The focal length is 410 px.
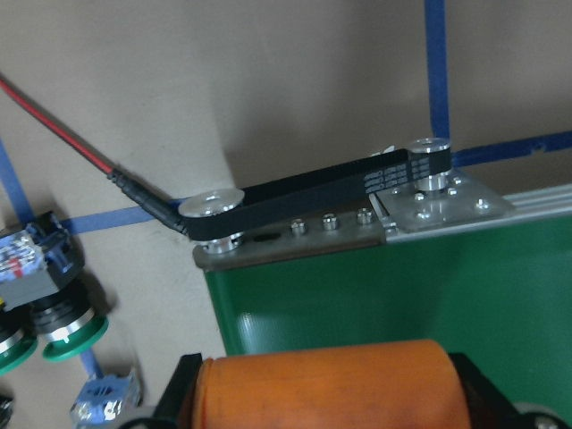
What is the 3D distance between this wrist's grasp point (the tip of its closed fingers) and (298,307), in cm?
2.9

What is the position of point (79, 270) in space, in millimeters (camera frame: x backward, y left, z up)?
(-247, 125, -32)

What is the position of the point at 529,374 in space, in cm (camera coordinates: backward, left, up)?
(-19.8, -11.6, -7.6)

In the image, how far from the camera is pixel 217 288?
0.586 ft

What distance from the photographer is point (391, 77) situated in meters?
0.22

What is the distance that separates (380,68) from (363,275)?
0.360ft

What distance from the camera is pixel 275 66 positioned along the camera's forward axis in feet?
0.70

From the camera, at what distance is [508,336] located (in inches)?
7.49

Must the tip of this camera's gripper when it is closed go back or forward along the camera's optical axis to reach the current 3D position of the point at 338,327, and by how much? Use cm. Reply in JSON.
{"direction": "forward", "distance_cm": 2.6}

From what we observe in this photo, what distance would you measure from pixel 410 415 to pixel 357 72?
0.533ft

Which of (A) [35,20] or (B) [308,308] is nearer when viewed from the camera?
(B) [308,308]

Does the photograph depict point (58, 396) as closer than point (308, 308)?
No

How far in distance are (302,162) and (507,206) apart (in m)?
0.10

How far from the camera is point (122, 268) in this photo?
255 mm

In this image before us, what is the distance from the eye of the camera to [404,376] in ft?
0.42

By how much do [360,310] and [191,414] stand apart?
0.09 m

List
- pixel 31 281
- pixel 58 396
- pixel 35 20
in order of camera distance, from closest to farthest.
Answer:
1. pixel 35 20
2. pixel 31 281
3. pixel 58 396

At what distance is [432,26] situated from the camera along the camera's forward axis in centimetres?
20.8

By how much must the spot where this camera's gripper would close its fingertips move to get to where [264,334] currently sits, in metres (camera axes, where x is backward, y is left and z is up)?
(-0.026, 0.023, 0.004)

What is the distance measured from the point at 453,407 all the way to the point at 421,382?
0.01m

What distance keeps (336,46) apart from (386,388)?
0.16 meters

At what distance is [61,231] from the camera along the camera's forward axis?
239 millimetres

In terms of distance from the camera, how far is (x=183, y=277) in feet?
0.85

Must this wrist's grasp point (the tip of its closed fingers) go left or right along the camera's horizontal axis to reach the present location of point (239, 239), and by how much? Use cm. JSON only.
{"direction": "left", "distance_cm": 3.4}

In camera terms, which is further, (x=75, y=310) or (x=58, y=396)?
(x=58, y=396)

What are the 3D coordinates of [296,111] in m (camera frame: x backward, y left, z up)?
(-0.222, -0.004, 0.056)

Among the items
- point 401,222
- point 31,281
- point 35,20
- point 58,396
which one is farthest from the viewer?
point 58,396
